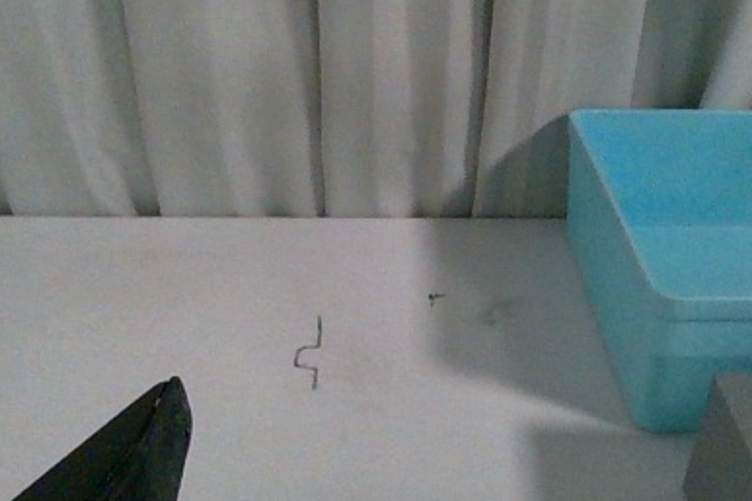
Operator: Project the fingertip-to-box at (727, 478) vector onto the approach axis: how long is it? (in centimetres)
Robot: Looks like 16.7 cm.
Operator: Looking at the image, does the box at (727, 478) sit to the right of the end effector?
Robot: yes
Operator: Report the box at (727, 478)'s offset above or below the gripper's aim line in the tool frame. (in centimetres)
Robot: Target offset 20.3 cm down.
